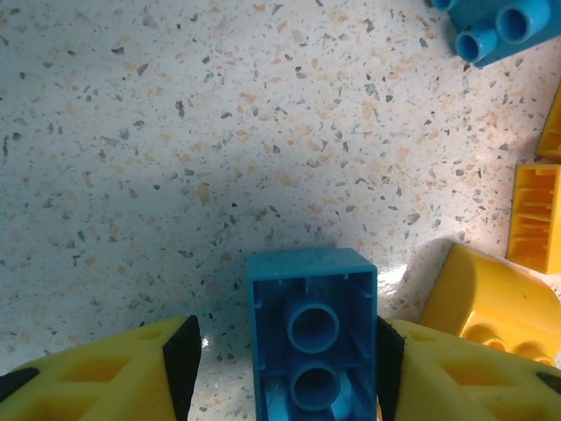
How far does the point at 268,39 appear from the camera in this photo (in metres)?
0.095

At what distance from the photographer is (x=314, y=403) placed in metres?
0.088

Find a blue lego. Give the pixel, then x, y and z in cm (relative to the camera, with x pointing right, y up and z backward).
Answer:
(311,329), at (0.8, -3.2, -9.2)

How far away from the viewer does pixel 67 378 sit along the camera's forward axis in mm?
62

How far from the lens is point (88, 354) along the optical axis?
0.069 metres

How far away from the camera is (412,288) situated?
0.110m

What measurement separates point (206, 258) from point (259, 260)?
0.017 m

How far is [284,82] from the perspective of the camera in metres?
0.097

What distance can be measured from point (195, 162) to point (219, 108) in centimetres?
1.7

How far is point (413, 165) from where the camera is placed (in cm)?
10.4

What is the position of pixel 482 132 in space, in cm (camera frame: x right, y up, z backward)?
(6.3, 2.4, -10.5)

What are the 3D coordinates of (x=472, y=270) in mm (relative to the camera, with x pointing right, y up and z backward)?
(56, -18, -99)

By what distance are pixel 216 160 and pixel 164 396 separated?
60mm

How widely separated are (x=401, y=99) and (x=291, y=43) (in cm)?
3.6

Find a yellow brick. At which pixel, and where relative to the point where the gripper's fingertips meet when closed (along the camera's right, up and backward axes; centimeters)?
[491,303], offset (5.8, 0.8, -0.1)

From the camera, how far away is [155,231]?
0.324 feet
